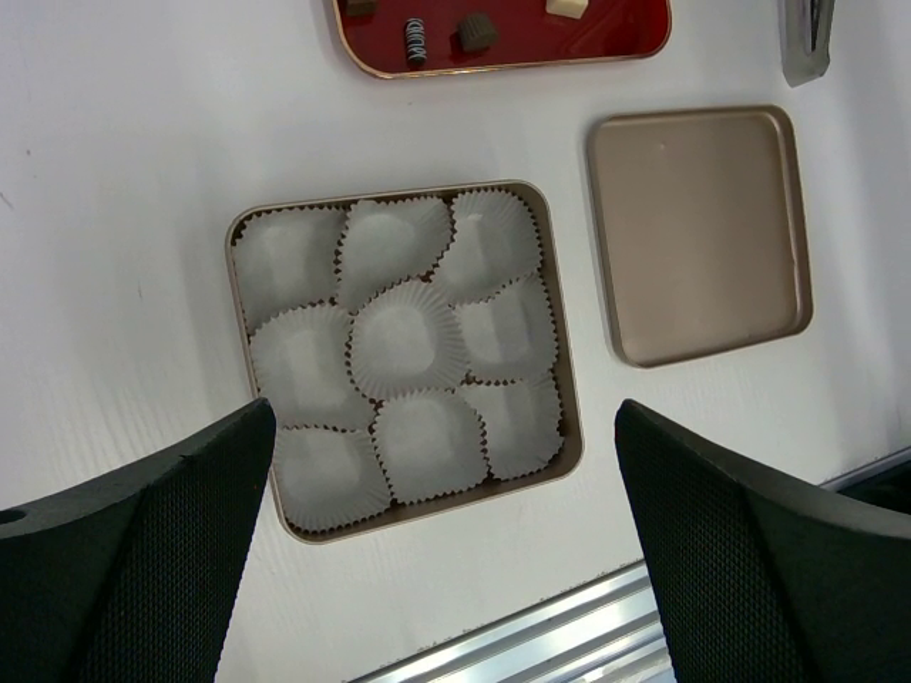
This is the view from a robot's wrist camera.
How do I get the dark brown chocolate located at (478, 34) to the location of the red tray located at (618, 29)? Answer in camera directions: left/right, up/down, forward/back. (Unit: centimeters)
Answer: 10.3 to the right, 3.0 up and 4.5 forward
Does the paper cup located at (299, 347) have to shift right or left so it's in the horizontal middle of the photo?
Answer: right
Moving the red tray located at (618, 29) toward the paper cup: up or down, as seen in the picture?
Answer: down
